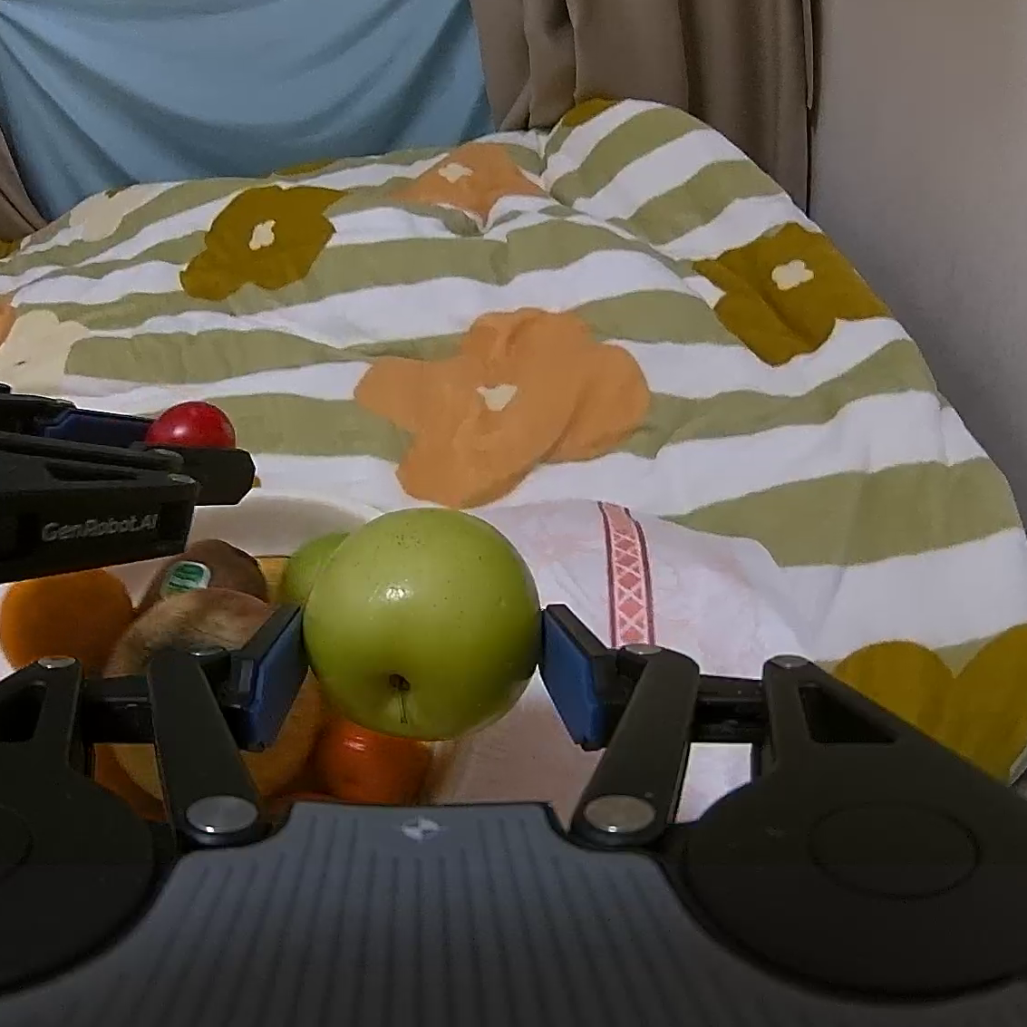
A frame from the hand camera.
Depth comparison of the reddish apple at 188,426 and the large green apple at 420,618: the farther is the reddish apple.
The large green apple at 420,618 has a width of 4.6 cm.
